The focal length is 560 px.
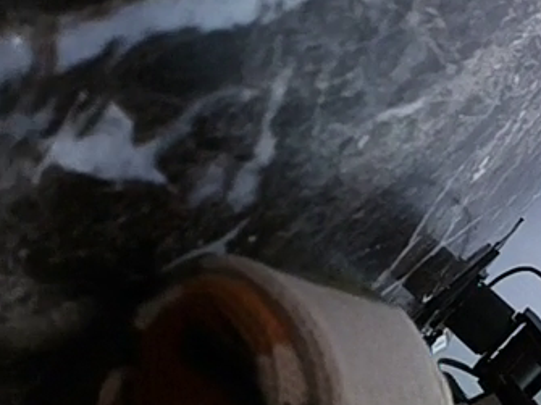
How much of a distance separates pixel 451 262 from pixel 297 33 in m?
0.335

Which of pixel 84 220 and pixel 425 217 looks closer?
pixel 84 220

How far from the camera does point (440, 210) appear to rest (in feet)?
0.699

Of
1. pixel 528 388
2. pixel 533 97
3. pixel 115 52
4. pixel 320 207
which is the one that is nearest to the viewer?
pixel 115 52

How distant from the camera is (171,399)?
0.227 ft

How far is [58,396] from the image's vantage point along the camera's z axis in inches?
3.58

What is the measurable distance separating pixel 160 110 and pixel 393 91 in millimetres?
54

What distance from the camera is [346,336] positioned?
7.6cm

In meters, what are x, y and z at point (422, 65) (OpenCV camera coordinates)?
(0.029, -0.026, 0.100)

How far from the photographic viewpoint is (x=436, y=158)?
155mm

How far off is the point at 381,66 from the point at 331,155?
0.76 inches

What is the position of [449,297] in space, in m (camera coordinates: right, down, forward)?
(0.166, 0.090, 0.493)

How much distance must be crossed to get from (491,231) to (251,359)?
439mm

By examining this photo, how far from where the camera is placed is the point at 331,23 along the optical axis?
7.0 cm

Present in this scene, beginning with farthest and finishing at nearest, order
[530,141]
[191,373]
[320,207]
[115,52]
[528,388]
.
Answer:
[528,388] > [530,141] > [320,207] > [191,373] > [115,52]

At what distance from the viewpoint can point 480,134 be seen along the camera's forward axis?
0.571ft

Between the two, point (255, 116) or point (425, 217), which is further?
point (425, 217)

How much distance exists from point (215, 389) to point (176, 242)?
24 millimetres

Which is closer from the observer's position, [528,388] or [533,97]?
[533,97]

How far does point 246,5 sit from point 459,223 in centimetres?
24.6

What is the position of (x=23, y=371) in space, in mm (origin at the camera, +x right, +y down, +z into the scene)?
(-38, 26, 77)

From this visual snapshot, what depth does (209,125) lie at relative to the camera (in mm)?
68

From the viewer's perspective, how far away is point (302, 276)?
0.142m
